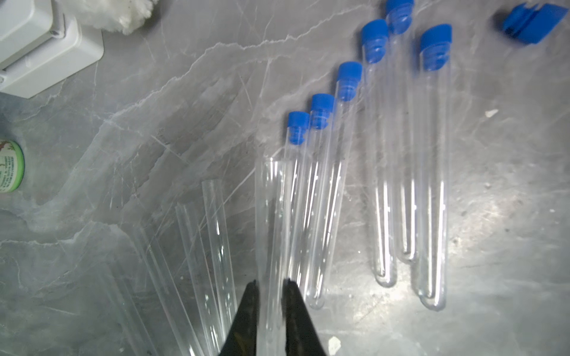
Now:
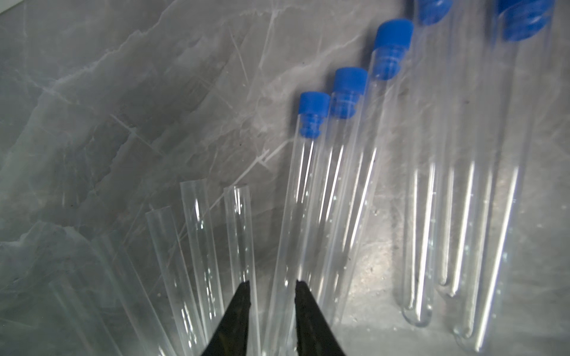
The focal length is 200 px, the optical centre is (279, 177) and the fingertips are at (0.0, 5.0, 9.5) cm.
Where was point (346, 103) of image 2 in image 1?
[320, 118]
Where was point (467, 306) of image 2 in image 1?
[425, 272]
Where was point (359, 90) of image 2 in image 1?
[329, 109]
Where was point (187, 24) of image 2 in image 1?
[209, 71]
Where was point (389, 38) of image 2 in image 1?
[345, 73]
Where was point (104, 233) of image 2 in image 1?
[140, 227]
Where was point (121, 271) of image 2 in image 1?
[152, 260]
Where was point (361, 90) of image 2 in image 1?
[330, 108]
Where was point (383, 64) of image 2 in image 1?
[343, 90]
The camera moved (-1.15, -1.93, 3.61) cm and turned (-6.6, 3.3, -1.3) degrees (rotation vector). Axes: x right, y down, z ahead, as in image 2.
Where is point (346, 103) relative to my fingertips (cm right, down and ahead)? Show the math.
In image 1: (320, 118)
Lens distortion: small
With the camera's turn undone = (320, 118) rotated by (6.6, -3.3, 1.3) degrees = (311, 94)
Shift in x = 311 - 346 = -35 px
Pixels from centre = 311 - 279 = 32 px
Depth = (focal length * move right - pixels from centre * move ahead) / shift = (200 * (-1.15) - 32 * 3.61) / (-35) = (-230 - 115.52) / (-35) = -345.52 / (-35) = 9.9 cm
Right of the camera ~ 3.3 cm
Down from the camera ~ -3.5 cm
From the fingertips = (right, down, depth) - fingertips = (3.3, -3.5, 9.9) - (0.0, 5.0, 9.5) = (3.3, -8.5, 0.4) cm
Would closing now pinch that exact spot? no
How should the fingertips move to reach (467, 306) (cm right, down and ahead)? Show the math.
In image 1: (425, 272)
Lens distortion: small
With the camera's turn undone = (425, 272) rotated by (6.6, -3.3, 1.3) degrees = (400, 245)
Shift in x = 400 - 467 = -67 px
Pixels from centre = 400 - 279 = 121 px
Depth = (focal length * move right - pixels from centre * move ahead) / shift = (200 * (-1.15) - 121 * 3.61) / (-67) = (-230 - 436.81) / (-67) = -666.81 / (-67) = 10.0 cm
Right of the camera ~ 9.5 cm
Down from the camera ~ 6.0 cm
From the fingertips = (right, down, depth) - fingertips = (9.5, 6.0, 10.0) - (0.0, 5.0, 9.5) = (9.5, 1.0, 0.5) cm
Would closing now pinch that exact spot? no
